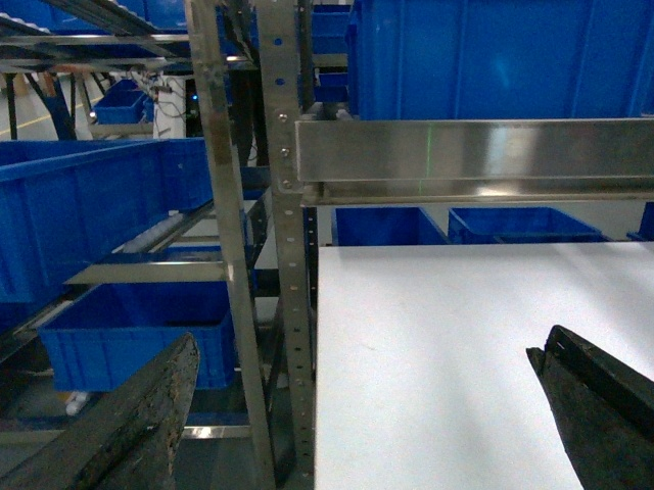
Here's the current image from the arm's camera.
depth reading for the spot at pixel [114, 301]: 45.5 inches.
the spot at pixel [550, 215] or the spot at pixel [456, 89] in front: The spot at pixel [456, 89].
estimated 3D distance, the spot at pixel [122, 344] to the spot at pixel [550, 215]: 56.2 inches.
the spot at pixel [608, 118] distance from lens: 18.6 inches.
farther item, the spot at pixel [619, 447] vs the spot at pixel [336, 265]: The spot at pixel [336, 265].
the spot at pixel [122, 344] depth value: 36.0 inches.
